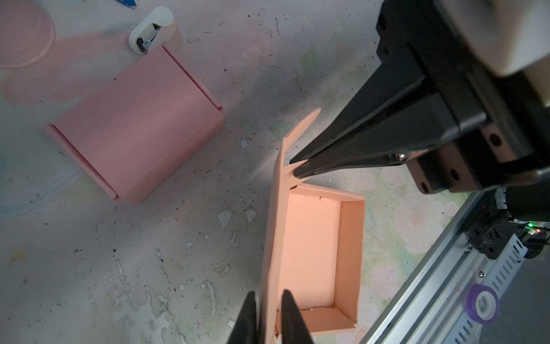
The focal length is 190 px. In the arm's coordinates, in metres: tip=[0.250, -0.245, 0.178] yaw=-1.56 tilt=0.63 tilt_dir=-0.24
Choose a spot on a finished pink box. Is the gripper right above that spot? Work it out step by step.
Finished pink box: at (130, 133)
Spot straight below the gripper: (265, 299)
Offset right in the picture ≈ -0.128 m
Offset up in the picture ≈ 0.125 m
Picture right, in the arm's axes = (cos(yaw), sin(yaw)) = (cos(-1.56), sin(-1.56)) = (0.011, -1.000)
Picture up, in the arm's axes = (-sin(yaw), cos(yaw)) = (1.000, 0.011)
Move = offset right * picture right + offset up * picture up = -0.128 * (0.011, -1.000) + 0.125 * (1.000, 0.011) = (0.124, 0.129) m
New position = tip + move = (0.250, -0.245) + (0.124, 0.129) = (0.374, -0.116) m
Distance to move = sqrt(0.124^2 + 0.129^2) = 0.179 m
Lined up (within 0.02 m)? 0.179 >= 0.02, so no
